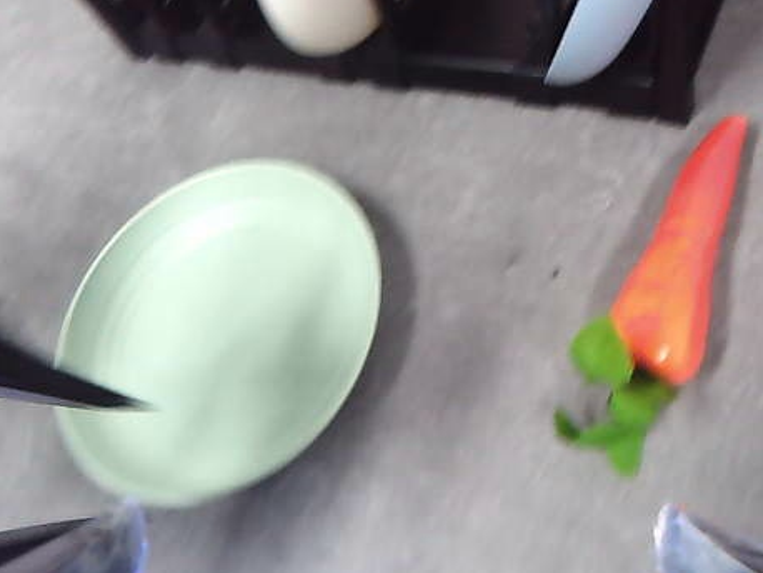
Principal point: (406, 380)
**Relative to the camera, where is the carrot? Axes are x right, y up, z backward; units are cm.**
(10.7, 2.9, -31.5)

